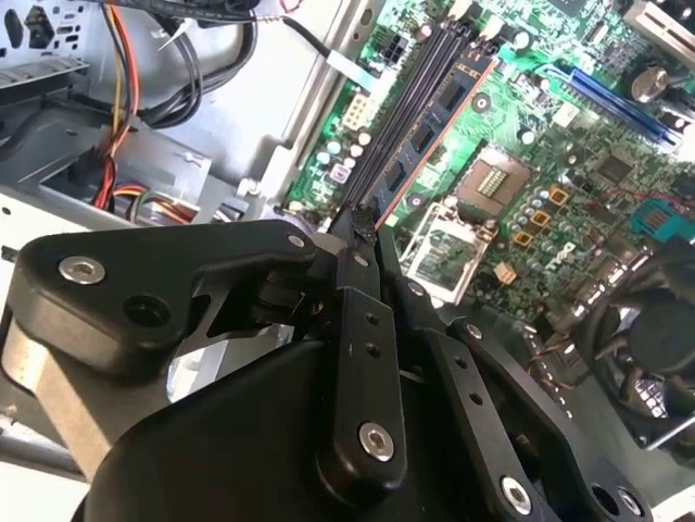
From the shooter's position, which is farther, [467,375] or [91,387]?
[467,375]

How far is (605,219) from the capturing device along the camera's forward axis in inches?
11.91

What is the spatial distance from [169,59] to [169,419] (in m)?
0.27

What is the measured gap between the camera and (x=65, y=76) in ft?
0.79

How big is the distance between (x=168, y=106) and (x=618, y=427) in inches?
13.31

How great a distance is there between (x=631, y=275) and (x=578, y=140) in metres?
0.09

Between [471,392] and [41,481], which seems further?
[41,481]

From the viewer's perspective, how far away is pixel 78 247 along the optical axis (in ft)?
0.24

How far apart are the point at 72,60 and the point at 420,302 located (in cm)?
25.7

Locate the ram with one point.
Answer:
(440, 109)

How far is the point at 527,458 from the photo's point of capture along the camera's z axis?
0.09 meters

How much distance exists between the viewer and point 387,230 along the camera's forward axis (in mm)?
154

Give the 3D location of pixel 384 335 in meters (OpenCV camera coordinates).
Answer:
(0.008, 0.016, 0.091)

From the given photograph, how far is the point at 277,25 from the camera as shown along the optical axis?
0.26m

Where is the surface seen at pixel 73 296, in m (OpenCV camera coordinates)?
(-0.041, 0.005, 0.065)

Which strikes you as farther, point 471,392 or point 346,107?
point 346,107

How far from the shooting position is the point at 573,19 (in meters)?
0.24

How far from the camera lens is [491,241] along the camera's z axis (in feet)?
1.04
